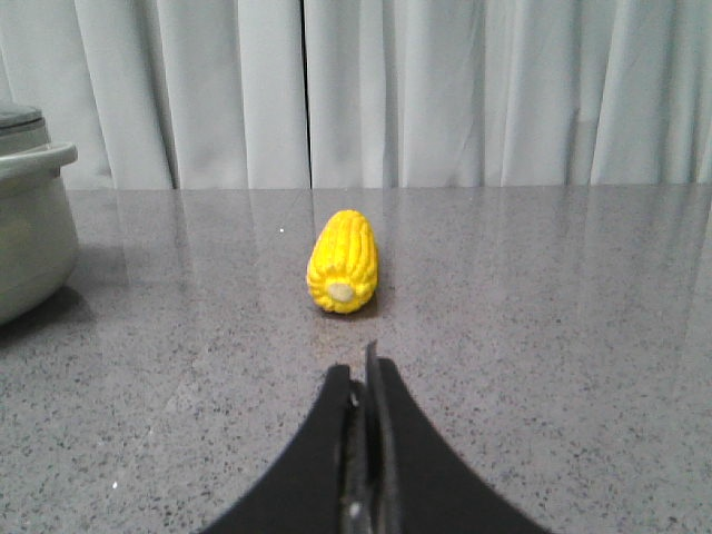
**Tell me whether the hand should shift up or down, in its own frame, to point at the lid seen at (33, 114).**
For pointing at the lid seen at (33, 114), the required vertical shift in the gripper's frame is up.

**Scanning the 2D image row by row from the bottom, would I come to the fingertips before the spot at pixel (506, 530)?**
No.

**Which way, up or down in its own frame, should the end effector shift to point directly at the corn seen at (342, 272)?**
To aim directly at the corn seen at (342, 272), the end effector must shift, in its own frame, down.

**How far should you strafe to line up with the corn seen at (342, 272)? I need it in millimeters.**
To be in line with the corn seen at (342, 272), the fingertips should slide 12 millimeters to the left.

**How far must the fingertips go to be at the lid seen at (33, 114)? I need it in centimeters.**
Distance from the claw tips to the lid seen at (33, 114) is estimated at 38.0 centimeters.

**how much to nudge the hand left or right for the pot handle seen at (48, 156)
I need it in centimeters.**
Measured sideways from the fingers, the position of the pot handle seen at (48, 156) is 19.4 centimeters to the left.

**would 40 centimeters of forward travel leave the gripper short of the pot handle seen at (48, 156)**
no

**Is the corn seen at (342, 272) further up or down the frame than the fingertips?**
In the frame, the corn seen at (342, 272) appears further up.

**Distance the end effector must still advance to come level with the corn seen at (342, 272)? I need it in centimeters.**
The fingertips would come level with the corn seen at (342, 272) after a forward move of 25.1 centimeters.

